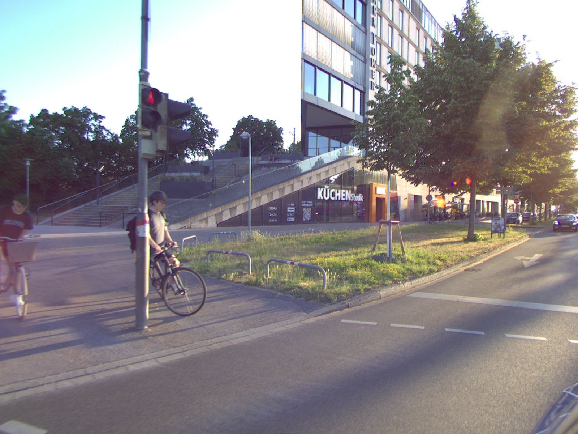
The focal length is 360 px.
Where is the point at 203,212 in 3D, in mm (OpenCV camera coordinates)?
(-5390, -296, 22468)

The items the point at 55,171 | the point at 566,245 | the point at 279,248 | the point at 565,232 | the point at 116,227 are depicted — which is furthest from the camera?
the point at 55,171

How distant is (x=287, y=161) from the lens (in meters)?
33.0

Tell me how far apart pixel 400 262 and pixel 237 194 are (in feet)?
57.5

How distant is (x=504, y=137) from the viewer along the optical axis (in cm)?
1881

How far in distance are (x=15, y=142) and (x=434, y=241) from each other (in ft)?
135

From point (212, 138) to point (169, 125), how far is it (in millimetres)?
55013

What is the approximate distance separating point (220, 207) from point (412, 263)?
52.9 ft

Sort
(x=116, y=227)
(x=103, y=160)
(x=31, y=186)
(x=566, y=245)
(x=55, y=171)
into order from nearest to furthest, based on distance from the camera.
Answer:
(x=566, y=245)
(x=116, y=227)
(x=55, y=171)
(x=31, y=186)
(x=103, y=160)

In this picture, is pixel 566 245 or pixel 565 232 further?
pixel 565 232

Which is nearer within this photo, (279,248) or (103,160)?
(279,248)

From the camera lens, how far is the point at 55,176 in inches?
1463

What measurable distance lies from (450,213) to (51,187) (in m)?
51.8

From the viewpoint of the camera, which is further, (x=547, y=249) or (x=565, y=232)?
(x=565, y=232)

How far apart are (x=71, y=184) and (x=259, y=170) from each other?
28110mm

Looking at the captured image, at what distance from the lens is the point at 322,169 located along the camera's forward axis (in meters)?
31.2

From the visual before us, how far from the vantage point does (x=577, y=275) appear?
9126 mm

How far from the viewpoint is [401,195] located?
4384cm

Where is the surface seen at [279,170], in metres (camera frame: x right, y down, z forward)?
(-0.85, -3.92, 31.36)

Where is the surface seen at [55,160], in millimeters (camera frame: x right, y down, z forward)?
(-24460, -5728, 37359)

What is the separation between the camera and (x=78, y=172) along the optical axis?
41.3 metres

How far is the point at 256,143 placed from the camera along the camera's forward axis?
71.8 meters

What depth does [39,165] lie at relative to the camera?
3671 centimetres
